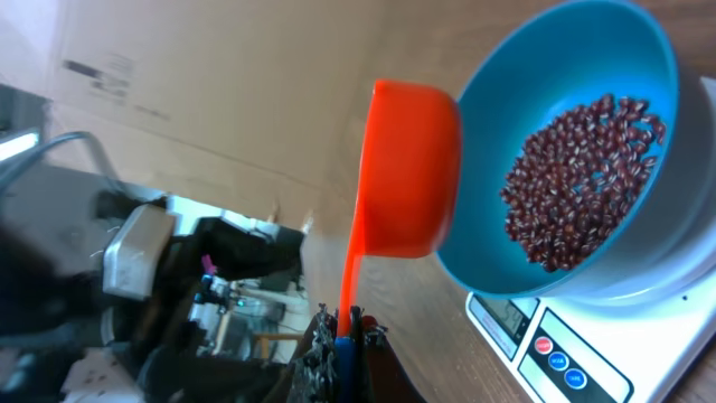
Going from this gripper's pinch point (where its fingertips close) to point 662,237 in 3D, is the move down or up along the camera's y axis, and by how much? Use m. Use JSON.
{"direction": "up", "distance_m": 0.019}

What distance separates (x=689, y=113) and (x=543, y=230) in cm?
12.0

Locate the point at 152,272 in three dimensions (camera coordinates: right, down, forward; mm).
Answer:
(-123, 44, 219)

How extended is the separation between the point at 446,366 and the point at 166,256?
0.274 metres

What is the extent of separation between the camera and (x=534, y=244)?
0.798ft

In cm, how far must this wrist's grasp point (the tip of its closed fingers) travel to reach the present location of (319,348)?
2.5

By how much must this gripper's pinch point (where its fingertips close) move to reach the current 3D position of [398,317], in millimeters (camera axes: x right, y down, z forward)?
(56, 116, 371)

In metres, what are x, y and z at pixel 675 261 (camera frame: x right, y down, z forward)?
(0.152, 0.029, 0.171)

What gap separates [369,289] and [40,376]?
0.406m

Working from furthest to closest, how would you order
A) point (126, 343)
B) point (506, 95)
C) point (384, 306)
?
point (384, 306), point (506, 95), point (126, 343)

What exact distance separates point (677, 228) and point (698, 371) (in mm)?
87

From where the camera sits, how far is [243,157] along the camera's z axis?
966 mm

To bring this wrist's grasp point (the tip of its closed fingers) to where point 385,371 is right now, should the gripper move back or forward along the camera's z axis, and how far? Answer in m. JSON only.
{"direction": "back", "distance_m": 0.031}

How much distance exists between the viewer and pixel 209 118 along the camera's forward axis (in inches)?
35.60

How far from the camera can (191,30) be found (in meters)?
0.818

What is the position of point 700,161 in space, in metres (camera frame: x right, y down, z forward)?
(0.137, -0.015, 0.143)

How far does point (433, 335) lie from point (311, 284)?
1.714ft

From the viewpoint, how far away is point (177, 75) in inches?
33.44

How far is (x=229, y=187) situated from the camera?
3.235 feet

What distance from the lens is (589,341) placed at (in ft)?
0.706

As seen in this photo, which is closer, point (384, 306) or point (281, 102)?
point (384, 306)

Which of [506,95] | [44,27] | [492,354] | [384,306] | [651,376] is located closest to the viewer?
[651,376]

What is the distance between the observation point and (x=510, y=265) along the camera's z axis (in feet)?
0.797

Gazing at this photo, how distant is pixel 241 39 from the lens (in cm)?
84.9

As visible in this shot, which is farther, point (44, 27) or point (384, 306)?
point (44, 27)

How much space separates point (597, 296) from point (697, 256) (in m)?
0.051

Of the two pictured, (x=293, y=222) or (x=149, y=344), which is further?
(x=293, y=222)
